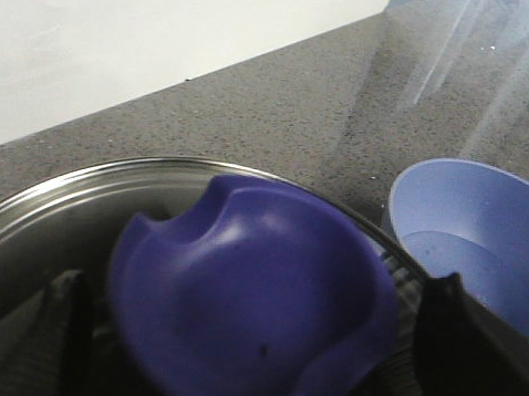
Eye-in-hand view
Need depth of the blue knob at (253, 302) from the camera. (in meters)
0.119
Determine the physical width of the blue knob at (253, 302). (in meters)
0.054
